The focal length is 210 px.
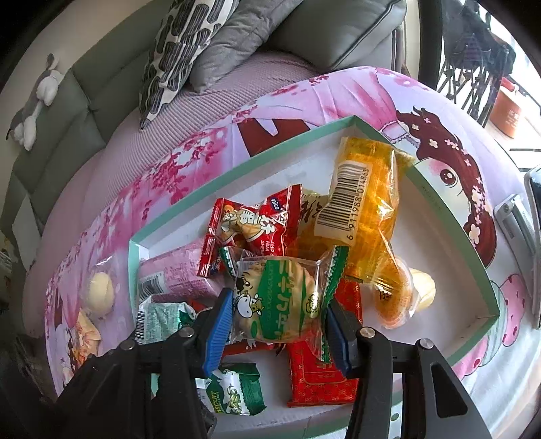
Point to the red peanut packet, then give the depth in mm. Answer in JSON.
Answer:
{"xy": [257, 226], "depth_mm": 140}

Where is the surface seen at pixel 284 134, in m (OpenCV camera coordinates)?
(0.013, -0.125, 0.229)

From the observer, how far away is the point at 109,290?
0.683 feet

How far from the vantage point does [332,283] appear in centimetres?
10.2

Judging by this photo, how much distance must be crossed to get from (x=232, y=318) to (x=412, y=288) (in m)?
0.102

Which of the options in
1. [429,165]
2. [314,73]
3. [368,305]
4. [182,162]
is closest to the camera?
[368,305]

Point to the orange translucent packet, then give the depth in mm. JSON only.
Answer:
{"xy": [365, 209], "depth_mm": 103}

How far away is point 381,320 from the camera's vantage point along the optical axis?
117 millimetres

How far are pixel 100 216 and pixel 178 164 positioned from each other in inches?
8.90

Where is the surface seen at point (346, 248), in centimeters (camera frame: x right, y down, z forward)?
(3.8, 0.6, 10.6)

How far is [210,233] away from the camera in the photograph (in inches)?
6.90

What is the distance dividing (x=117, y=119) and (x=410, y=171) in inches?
39.33

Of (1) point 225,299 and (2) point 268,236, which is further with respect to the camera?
(2) point 268,236

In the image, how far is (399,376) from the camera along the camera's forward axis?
10.9cm

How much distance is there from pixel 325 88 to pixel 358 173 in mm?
238

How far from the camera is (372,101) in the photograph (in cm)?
21.4

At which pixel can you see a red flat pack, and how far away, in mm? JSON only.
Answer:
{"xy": [318, 375], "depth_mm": 117}

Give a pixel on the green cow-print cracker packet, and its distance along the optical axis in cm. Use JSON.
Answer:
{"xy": [281, 301], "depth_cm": 10.3}

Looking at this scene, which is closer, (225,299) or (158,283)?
(225,299)

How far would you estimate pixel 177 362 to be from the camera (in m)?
0.058

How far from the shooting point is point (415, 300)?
0.092 metres
